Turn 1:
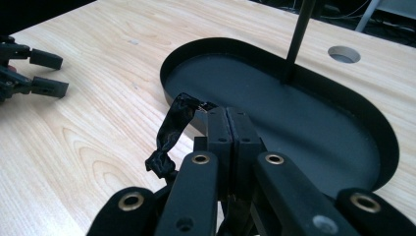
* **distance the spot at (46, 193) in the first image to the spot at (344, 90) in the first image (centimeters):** 35.3
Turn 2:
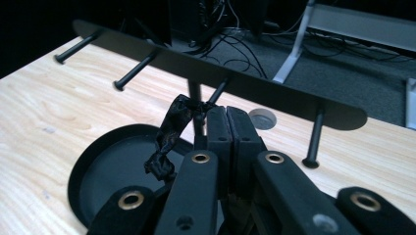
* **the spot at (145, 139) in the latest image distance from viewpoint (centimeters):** 34.4
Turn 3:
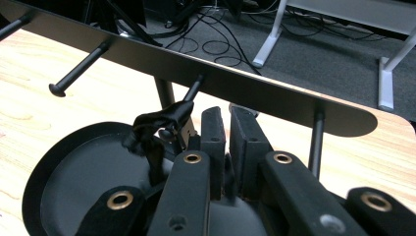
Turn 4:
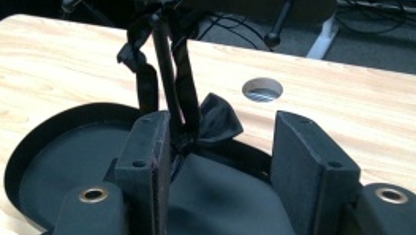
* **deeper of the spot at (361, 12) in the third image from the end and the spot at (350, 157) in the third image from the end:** spot at (361, 12) in the third image from the end
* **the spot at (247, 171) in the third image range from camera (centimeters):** 7.9
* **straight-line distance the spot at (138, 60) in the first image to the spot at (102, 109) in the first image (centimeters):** 11.3
